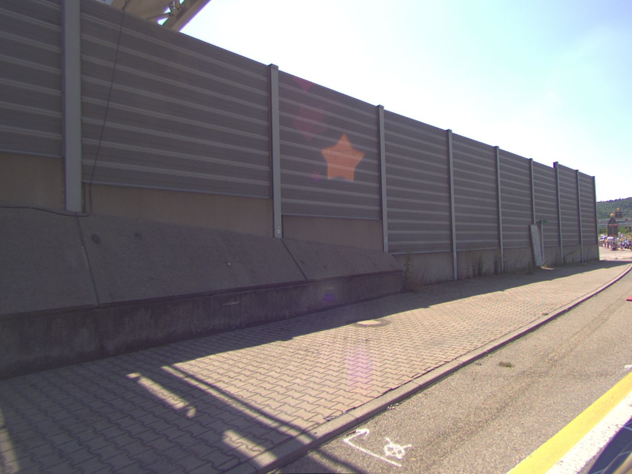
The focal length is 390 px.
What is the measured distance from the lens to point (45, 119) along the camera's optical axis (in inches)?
237

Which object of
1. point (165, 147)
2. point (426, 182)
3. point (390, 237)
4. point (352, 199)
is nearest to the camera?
point (165, 147)

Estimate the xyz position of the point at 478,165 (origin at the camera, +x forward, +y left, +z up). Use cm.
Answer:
(1579, -657, 277)

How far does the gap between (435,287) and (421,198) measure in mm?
3018

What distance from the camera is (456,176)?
47.9 ft

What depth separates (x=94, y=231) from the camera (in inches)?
236

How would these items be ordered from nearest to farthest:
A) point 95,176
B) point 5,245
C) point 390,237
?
1. point 5,245
2. point 95,176
3. point 390,237

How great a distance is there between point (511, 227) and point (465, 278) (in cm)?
518

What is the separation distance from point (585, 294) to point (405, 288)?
4519mm

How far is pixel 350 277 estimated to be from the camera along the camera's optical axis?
30.4 ft

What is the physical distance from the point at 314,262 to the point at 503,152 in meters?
12.7

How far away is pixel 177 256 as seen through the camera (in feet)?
21.5

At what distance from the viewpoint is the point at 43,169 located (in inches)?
232

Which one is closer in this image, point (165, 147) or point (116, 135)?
point (116, 135)

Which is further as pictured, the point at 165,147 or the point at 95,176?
the point at 165,147

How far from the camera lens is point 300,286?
26.2 feet

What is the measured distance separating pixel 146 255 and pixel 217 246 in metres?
1.41

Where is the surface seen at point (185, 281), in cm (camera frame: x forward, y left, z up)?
(626, 206, -67)

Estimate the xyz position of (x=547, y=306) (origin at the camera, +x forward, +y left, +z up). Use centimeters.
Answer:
(825, -490, -141)

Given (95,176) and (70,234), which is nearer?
(70,234)

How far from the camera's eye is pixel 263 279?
7.34 m

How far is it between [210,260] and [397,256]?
660cm

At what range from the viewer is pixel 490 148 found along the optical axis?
16.6m
